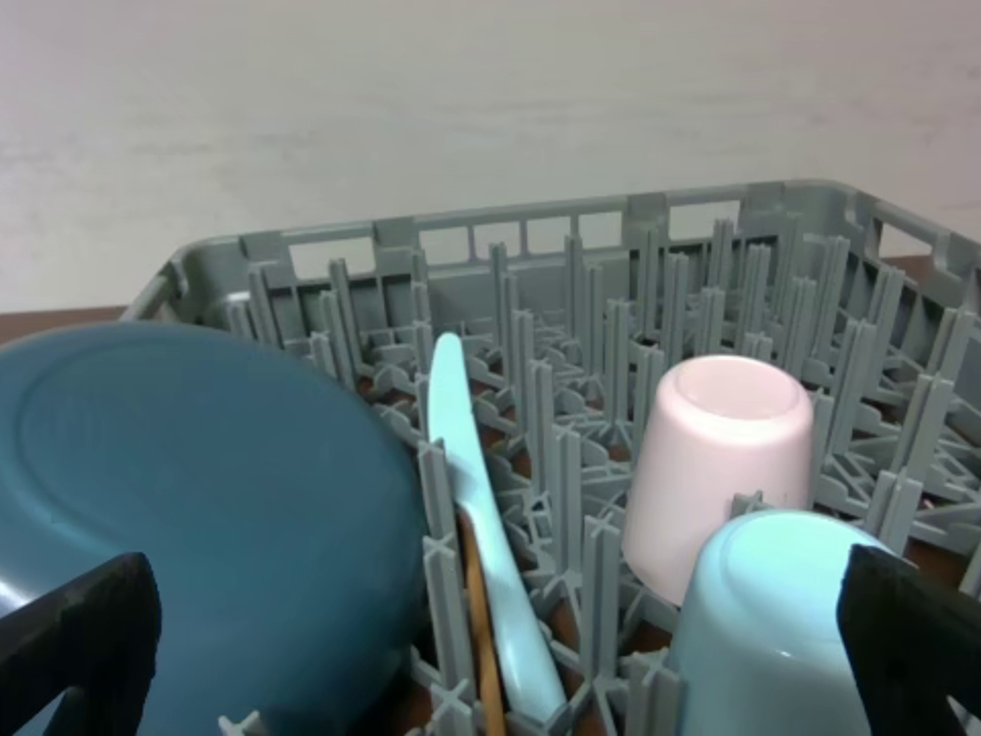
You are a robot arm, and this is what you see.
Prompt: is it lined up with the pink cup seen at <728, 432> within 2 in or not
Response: No.

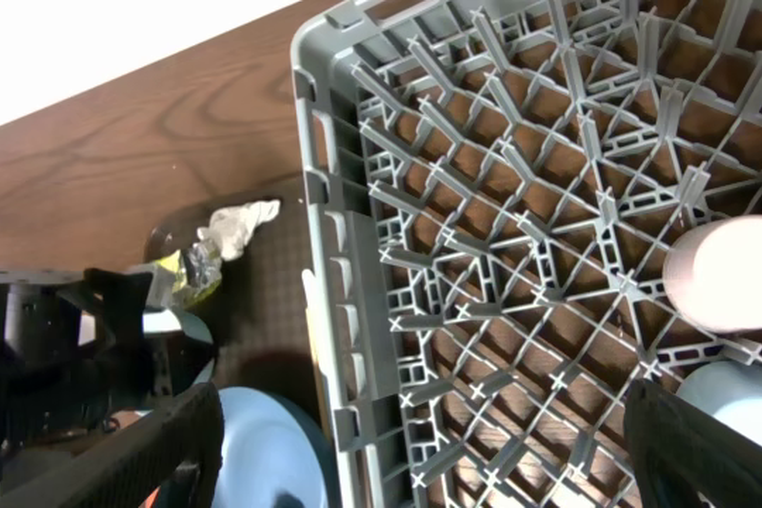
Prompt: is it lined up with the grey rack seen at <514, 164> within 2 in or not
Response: No.

